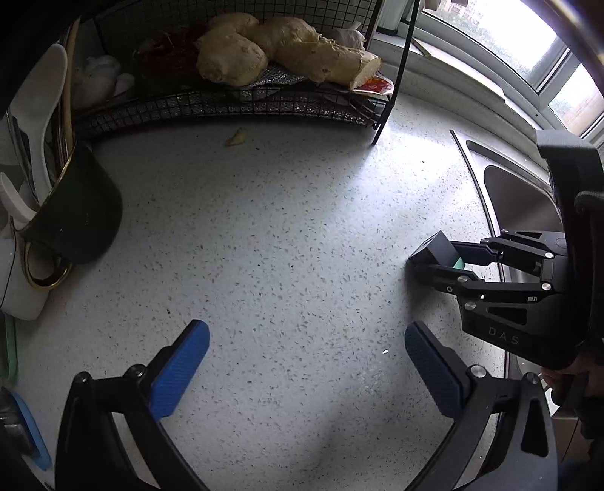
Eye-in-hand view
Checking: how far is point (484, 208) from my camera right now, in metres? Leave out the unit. 0.222
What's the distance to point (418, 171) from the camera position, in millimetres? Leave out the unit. 220
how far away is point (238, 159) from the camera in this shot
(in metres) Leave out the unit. 0.192
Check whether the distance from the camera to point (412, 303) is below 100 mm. nope
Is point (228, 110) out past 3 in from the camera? yep
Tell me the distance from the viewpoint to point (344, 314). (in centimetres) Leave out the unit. 16.2
